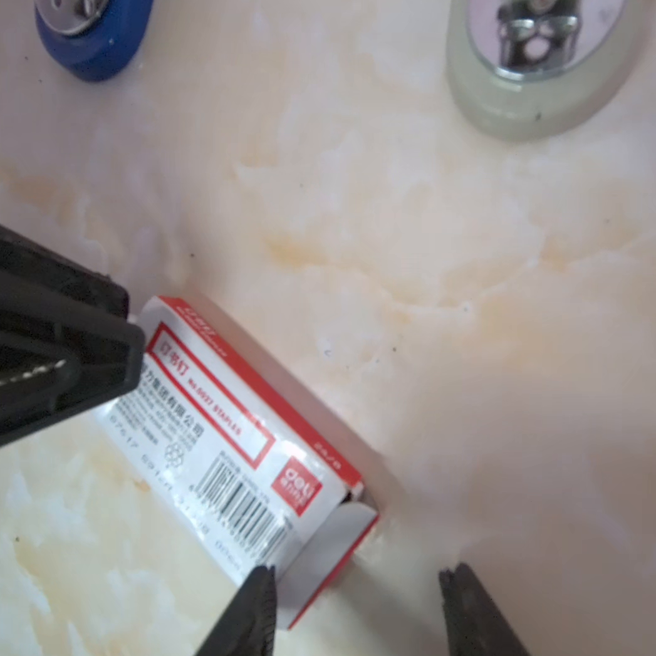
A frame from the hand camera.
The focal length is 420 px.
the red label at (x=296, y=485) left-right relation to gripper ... Left.
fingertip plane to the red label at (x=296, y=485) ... 0.013 m.
